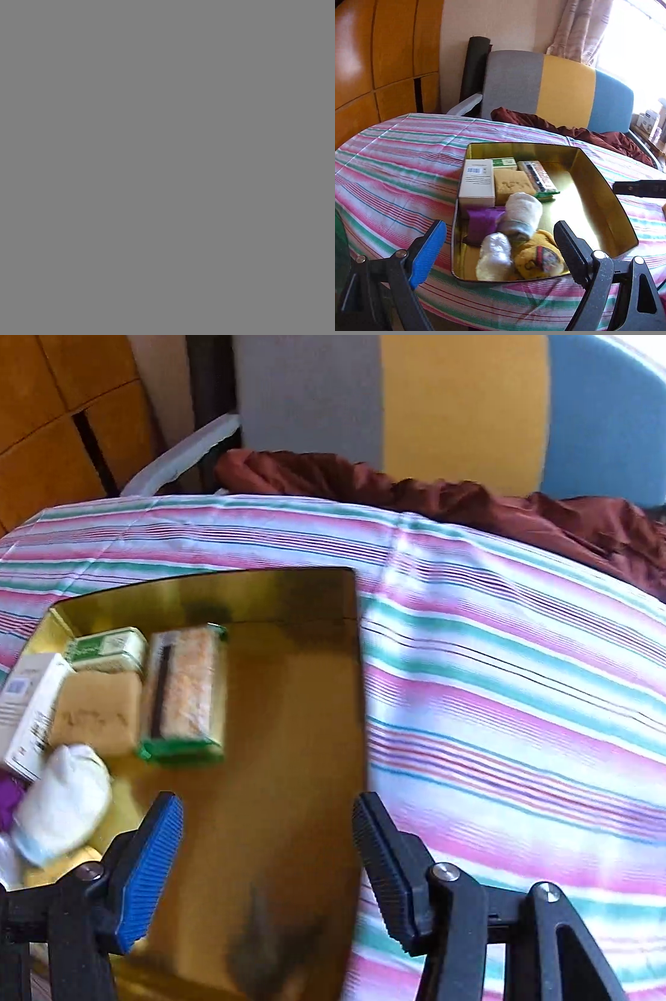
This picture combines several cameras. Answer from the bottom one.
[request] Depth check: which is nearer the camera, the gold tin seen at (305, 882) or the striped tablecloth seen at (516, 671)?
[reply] the gold tin
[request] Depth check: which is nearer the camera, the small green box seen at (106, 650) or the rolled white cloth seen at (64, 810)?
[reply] the rolled white cloth
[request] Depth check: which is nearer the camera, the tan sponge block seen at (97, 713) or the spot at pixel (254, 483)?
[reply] the tan sponge block seen at (97, 713)
